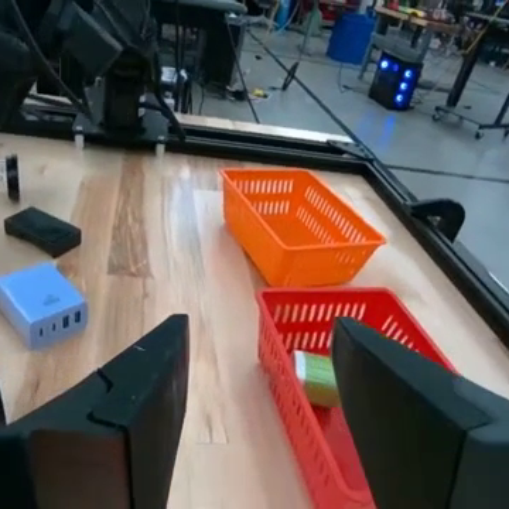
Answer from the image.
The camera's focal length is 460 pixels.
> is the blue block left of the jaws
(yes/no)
yes
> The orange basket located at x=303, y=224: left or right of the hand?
right
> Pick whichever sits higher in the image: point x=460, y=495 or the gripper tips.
the gripper tips
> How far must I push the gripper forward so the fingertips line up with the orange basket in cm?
~40.8 centimetres
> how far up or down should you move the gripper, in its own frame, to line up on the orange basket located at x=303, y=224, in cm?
9.5 centimetres down
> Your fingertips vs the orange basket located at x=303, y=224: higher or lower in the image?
lower
